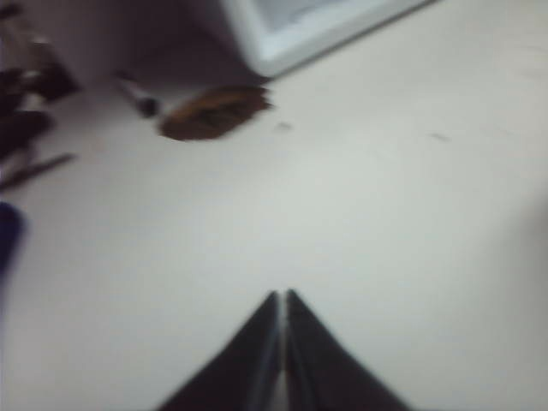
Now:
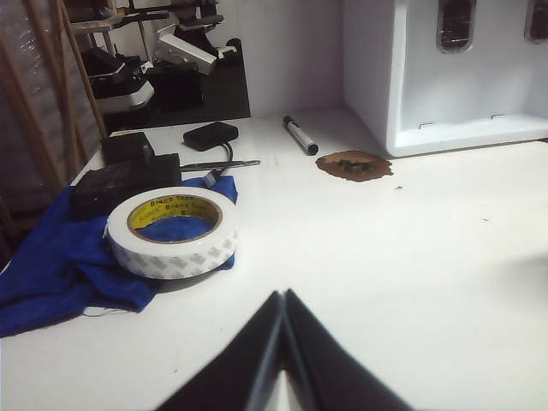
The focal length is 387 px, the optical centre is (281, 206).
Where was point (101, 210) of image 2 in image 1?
out of view
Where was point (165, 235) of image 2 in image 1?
out of view
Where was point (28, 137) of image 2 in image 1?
out of view
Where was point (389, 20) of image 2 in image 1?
out of view
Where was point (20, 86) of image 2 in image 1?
out of view
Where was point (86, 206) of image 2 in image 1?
out of view
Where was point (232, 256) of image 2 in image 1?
out of view
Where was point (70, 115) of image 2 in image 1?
out of view
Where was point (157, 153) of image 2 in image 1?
out of view
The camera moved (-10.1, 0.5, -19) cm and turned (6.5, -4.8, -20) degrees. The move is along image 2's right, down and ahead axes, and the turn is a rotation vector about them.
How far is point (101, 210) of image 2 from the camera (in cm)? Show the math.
Same point in image 1: out of view, so can't triangulate
Estimated depth: about 39.4 cm
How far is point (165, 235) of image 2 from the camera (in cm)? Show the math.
Same point in image 1: out of view, so can't triangulate
Estimated depth: about 35.0 cm
